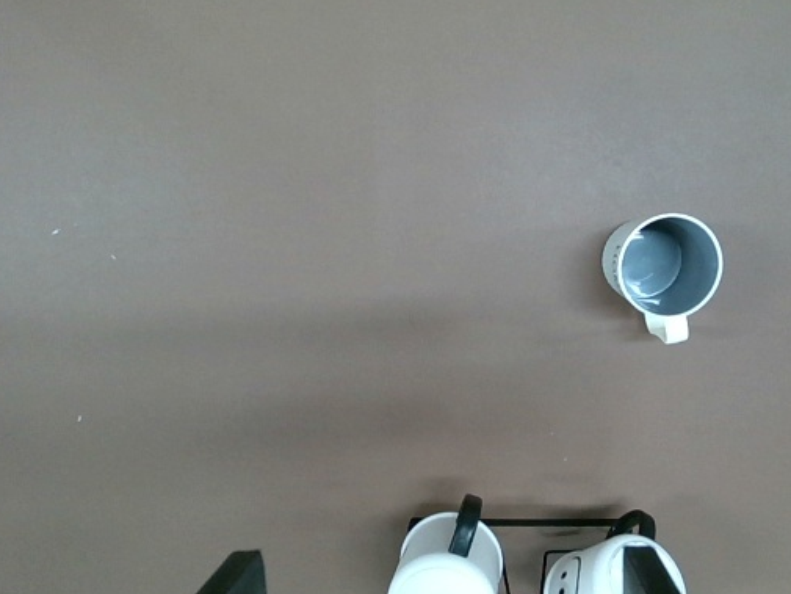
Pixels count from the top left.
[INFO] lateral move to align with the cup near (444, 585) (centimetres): left 1.8
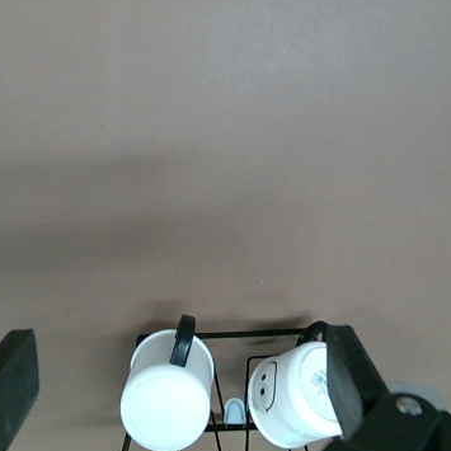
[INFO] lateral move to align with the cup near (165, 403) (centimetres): left 3.3
